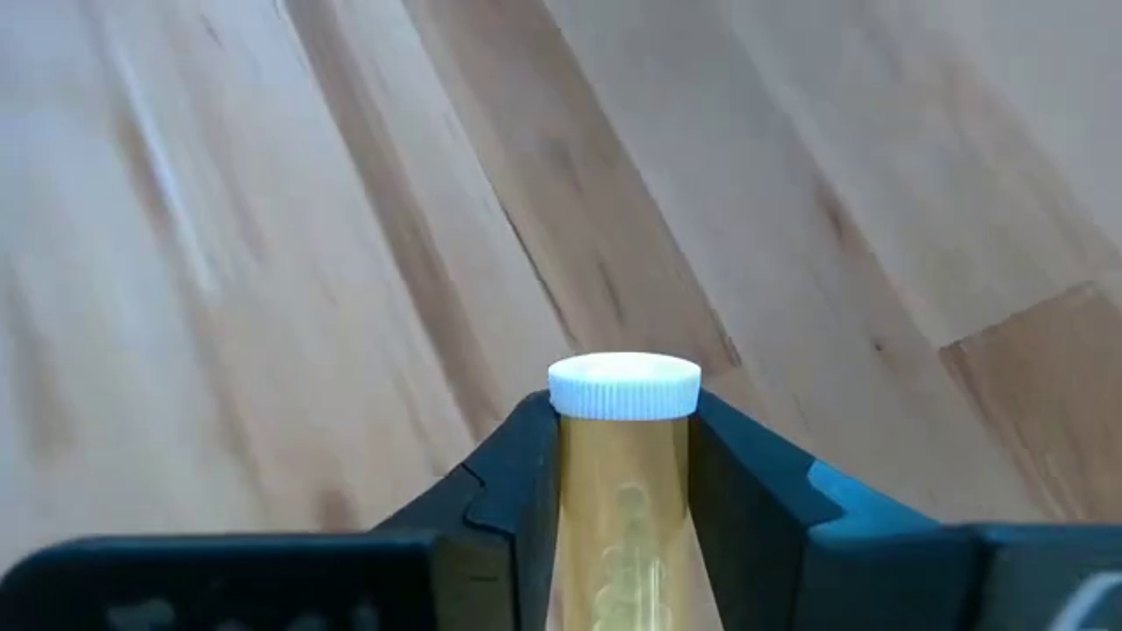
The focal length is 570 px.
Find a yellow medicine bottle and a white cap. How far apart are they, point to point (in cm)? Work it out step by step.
Yellow medicine bottle: pixel (624, 514), depth ≈ 9.6 cm
White cap: pixel (624, 386), depth ≈ 9.2 cm
Offset across the image ≈ 2.2 cm
Depth offset = 9.6 - 9.2 = 0.4 cm
Straight-line distance = sqrt(offset across the image^2 + depth offset^2) = sqrt(2.2^2 + 0.4^2) = 2.2 cm
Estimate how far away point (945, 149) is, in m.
0.14
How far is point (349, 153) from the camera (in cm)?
20.4
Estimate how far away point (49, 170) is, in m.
0.26
